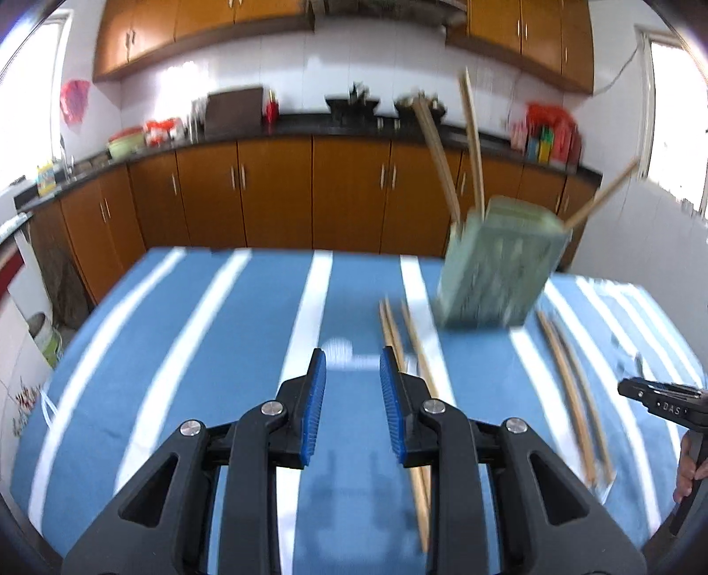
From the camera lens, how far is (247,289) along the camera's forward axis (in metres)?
0.35

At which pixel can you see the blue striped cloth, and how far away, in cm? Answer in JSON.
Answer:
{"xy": [221, 319], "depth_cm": 29.8}

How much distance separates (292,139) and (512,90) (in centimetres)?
169.6

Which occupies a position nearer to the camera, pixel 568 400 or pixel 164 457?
pixel 164 457

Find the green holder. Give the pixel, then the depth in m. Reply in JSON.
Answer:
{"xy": [500, 266], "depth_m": 0.248}

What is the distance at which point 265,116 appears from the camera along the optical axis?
1.50 metres

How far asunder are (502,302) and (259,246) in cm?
143.3

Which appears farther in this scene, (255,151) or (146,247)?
(146,247)

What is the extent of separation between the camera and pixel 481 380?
0.25 meters

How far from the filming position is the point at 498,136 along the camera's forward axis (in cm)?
162.4

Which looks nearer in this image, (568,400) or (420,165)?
(568,400)

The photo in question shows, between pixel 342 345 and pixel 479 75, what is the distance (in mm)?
2117

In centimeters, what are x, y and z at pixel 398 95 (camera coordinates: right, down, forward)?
(30.2, -128.5, 148.8)

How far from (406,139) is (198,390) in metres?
1.33

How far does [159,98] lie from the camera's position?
4.241 feet

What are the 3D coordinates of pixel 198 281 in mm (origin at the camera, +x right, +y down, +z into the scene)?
(-225, -8, 352)

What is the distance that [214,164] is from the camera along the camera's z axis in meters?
1.18

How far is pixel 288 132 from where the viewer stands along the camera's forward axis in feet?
3.73

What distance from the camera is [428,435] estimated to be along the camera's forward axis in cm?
6.7
